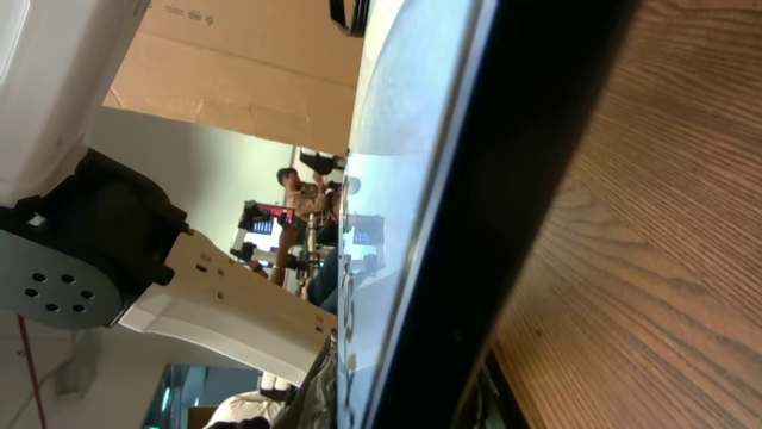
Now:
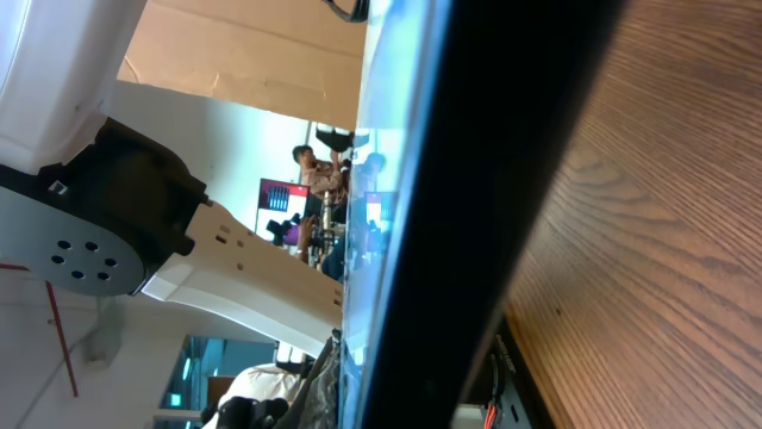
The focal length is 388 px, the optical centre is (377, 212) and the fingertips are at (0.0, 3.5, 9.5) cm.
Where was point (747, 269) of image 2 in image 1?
[710, 290]
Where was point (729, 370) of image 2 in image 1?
[699, 388]
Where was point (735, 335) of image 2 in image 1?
[702, 354]
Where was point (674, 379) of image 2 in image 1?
[649, 399]
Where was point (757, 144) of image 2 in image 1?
[713, 171]
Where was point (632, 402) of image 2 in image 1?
[611, 422]
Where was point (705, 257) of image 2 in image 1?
[672, 278]
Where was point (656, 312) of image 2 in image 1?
[630, 333]
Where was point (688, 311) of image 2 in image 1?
[659, 331]
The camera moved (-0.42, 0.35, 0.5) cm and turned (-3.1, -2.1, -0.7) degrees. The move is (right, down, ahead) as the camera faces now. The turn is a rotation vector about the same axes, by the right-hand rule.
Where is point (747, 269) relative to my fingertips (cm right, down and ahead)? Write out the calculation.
Match in image 1: (710, 290)
Lens distortion: small, but there's too little parallax to triangulate reliably
Depth by eye ≈ 21.7 cm
Right of the camera ≈ 20.9 cm
Down from the camera ≈ 3.2 cm
From the fingertips = (right, down, depth) - fingertips = (20.9, 3.2, 21.7) - (0.0, 3.5, 9.5) = (20.9, -0.3, 12.2) cm
Between the fingers? no
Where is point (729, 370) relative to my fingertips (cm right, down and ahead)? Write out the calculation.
Match in image 1: (699, 388)
Lens distortion: small
Corrected for the turn = (699, 388) rotated by (3.1, 2.1, 0.7) degrees = (714, 372)
Disparity in x = 714 - 729 = -15 px
Pixels from centre = 714 - 377 = 337 px
Depth = (focal length · move right - pixels from centre · move ahead) / disparity = (388 · (-0.42) - 337 · 0.5) / (-15) = (-162.96 - 168.5) / (-15) = -331.46 / (-15) = 22.1 cm
Right of the camera ≈ 20.3 cm
Down from the camera ≈ 9.1 cm
From the fingertips = (right, down, depth) - fingertips = (20.3, 9.1, 22.1) - (0.0, 3.5, 9.5) = (20.3, 5.6, 12.6) cm
Between the fingers? no
